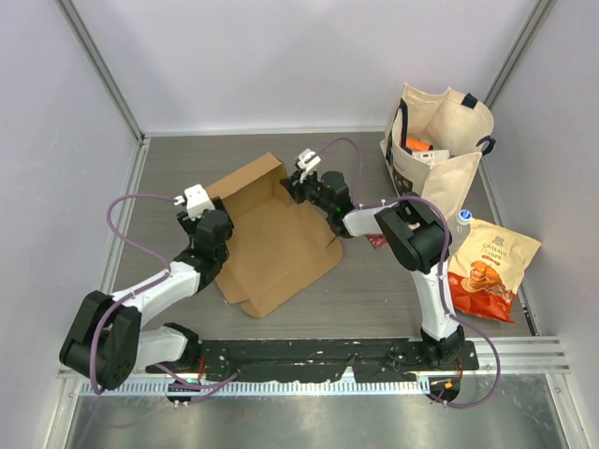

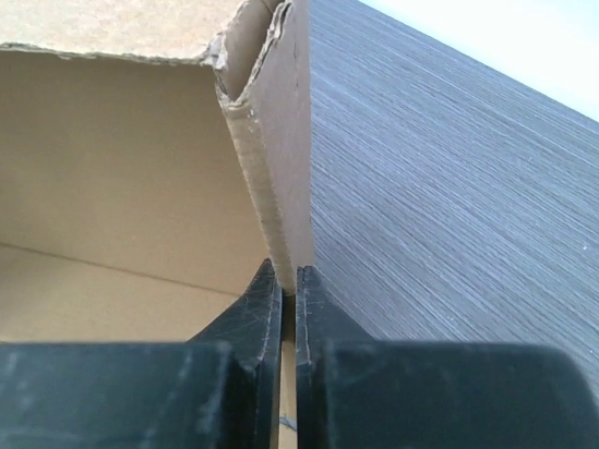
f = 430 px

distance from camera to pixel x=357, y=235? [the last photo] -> 0.269m
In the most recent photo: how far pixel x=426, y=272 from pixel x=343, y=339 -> 0.181m
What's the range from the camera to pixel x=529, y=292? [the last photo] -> 0.238m
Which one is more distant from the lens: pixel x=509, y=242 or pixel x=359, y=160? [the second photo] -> pixel x=359, y=160
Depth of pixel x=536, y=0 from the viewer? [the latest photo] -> 0.395m
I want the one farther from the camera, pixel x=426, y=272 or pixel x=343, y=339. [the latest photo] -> pixel x=426, y=272
